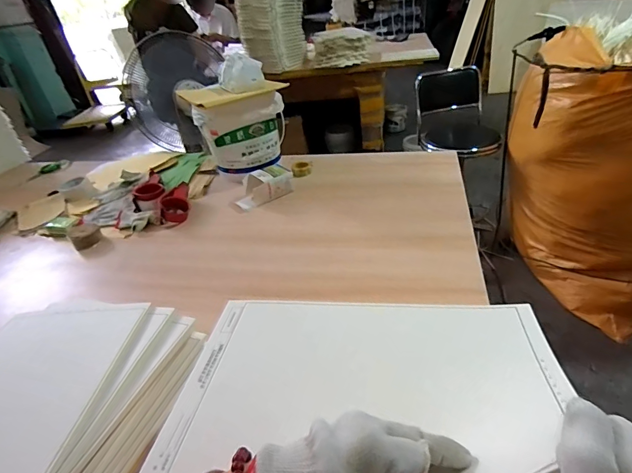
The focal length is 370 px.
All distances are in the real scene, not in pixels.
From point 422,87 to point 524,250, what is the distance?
90.0cm

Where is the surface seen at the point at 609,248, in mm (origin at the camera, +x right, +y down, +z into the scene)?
(1124, 47, 1387)

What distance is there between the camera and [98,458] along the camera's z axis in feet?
1.529

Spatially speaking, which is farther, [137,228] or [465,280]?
[137,228]

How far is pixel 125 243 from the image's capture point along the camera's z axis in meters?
1.010

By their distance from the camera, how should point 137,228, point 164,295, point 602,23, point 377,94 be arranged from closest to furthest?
point 164,295, point 137,228, point 602,23, point 377,94

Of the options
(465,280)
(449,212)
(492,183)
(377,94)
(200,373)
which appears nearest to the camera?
(200,373)

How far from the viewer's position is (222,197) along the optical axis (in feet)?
3.610

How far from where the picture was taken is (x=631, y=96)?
1.141 m

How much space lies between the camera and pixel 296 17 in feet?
8.267

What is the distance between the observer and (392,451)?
24.7 cm

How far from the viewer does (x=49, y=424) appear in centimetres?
63.2

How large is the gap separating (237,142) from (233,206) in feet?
0.694

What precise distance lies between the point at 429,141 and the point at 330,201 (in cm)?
90.7

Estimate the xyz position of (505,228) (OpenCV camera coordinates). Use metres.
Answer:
(0.958, -0.036, 1.856)

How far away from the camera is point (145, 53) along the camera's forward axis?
1768 millimetres

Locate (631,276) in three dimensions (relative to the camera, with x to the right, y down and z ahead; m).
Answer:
(1.199, 0.154, 1.365)

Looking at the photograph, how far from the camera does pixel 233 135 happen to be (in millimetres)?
1123

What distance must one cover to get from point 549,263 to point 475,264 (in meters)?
1.084

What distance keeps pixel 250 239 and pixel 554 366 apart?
75.9 centimetres

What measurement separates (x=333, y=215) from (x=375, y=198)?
134mm

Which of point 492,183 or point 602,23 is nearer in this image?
point 602,23

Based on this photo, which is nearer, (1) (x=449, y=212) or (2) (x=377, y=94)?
(1) (x=449, y=212)
